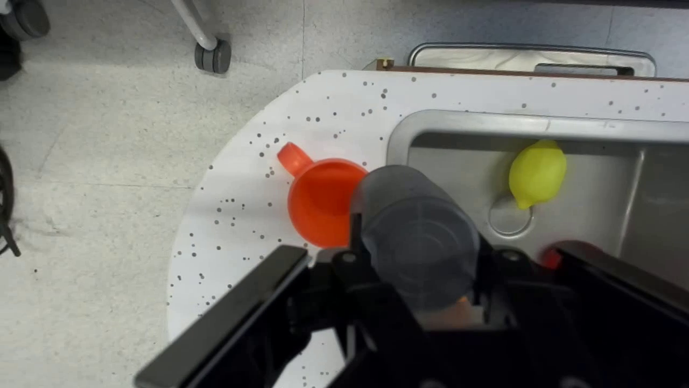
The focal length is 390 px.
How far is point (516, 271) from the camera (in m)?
0.118
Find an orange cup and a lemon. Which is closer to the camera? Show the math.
Orange cup: pixel (329, 178), depth: about 23.6 cm
Lemon: pixel (539, 165), depth: about 30.7 cm
Compare the depths: 23.6 < 30.7
Answer: orange cup
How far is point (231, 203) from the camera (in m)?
0.285
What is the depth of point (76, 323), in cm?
94.5
